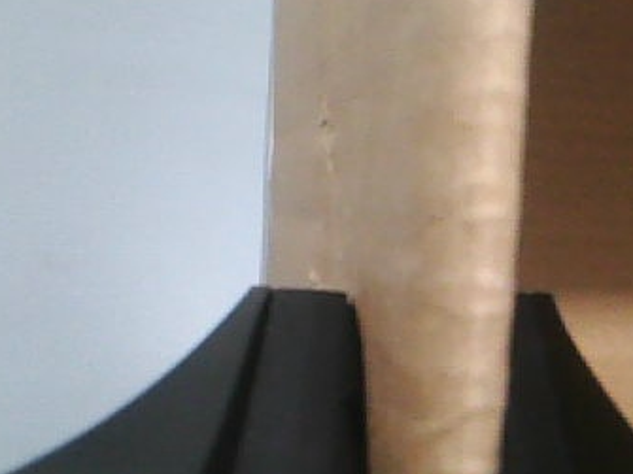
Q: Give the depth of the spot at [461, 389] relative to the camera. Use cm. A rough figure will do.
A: Approximately 8 centimeters.
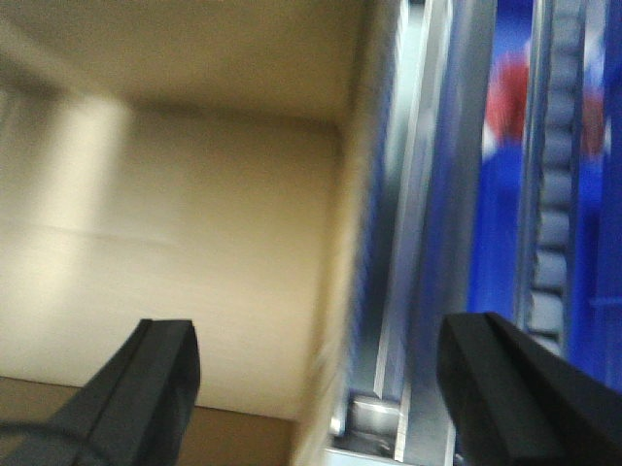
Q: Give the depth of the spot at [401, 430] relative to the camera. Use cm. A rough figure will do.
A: Approximately 33 centimeters.
